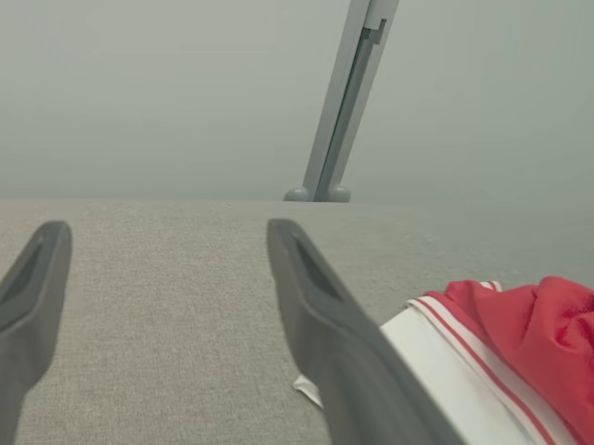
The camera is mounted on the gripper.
Query: The surface at column 30, row 186 — depth, in centimeters? Number only.
Result: 62.4
Query: The surface at column 26, row 299 — depth, in centimeters? Number only.
Result: 7.4
Query: The surface at column 138, row 121 — depth, in centimeters? Number only.
Result: 64.3
Query: The surface at column 313, row 88 — depth, in centimeters? Number only.
Result: 72.7
Query: The surface at column 81, row 29 — depth, in centimeters? Number only.
Result: 55.4
